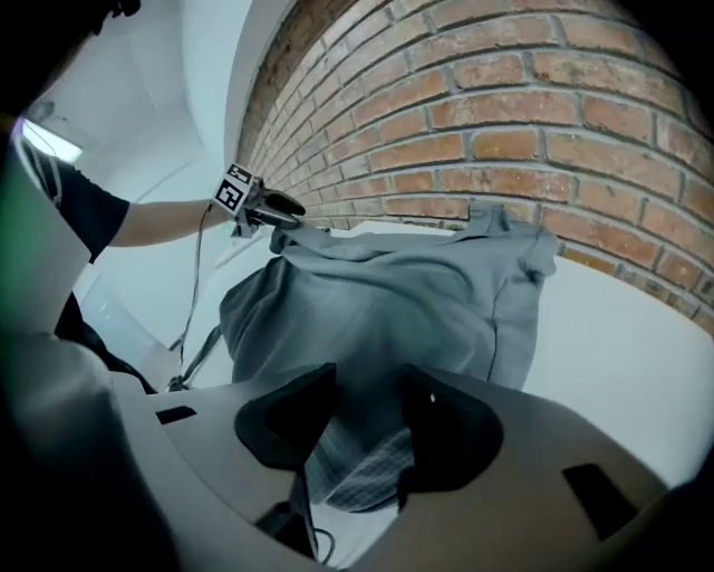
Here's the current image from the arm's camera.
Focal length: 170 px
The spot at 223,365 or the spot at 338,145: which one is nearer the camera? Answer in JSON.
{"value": "spot at 223,365"}
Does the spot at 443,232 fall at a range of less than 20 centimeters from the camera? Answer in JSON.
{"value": false}
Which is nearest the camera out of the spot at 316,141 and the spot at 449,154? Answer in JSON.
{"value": "spot at 449,154"}
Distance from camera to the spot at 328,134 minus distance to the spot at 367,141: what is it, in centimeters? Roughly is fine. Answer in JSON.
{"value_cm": 5}
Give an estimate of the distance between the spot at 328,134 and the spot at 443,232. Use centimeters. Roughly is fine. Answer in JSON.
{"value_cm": 43}
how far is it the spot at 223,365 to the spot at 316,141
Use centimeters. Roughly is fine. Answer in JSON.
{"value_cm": 64}
